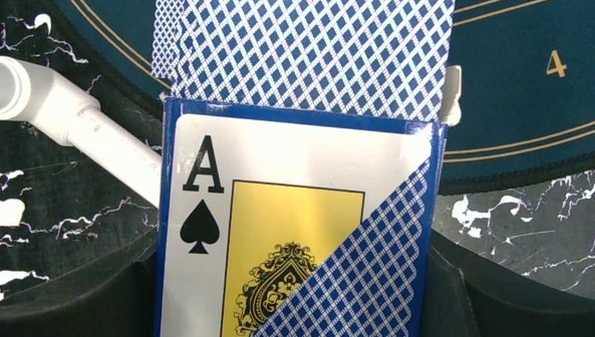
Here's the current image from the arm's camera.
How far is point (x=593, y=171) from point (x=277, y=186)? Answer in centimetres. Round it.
About 23 cm.
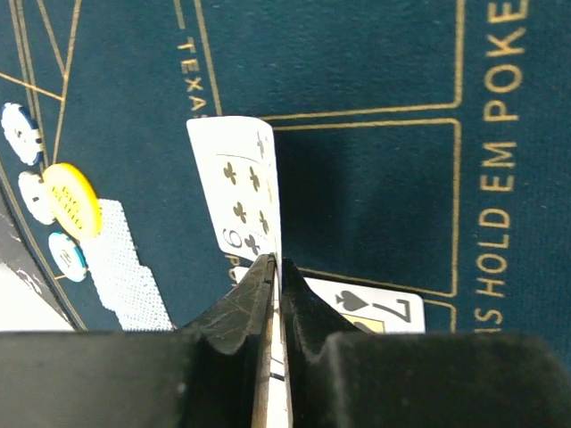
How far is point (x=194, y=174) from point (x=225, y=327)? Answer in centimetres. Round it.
About 11 cm.
